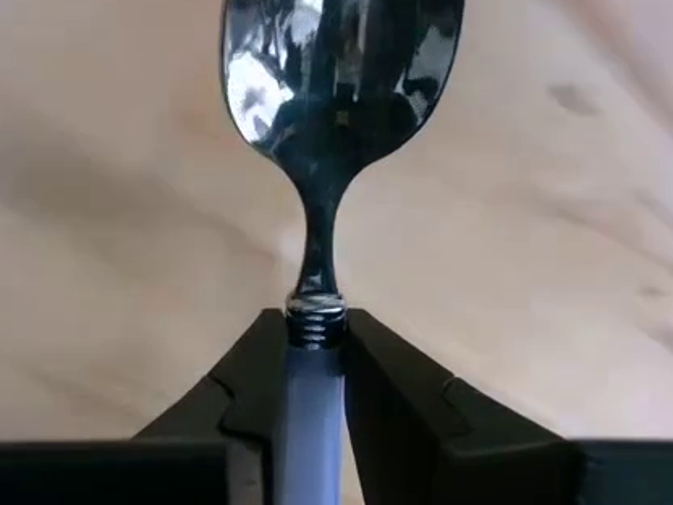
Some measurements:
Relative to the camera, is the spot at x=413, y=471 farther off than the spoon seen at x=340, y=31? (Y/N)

N

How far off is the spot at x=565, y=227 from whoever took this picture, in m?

Estimated at 0.165 metres.

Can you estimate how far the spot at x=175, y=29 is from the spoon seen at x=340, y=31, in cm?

Estimated: 4.9 centimetres.

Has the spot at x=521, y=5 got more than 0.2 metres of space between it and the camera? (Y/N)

N

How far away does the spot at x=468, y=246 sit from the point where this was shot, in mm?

Approximately 161 millimetres.

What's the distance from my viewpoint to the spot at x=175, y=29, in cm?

It's roughly 11.9 centimetres from the lens.

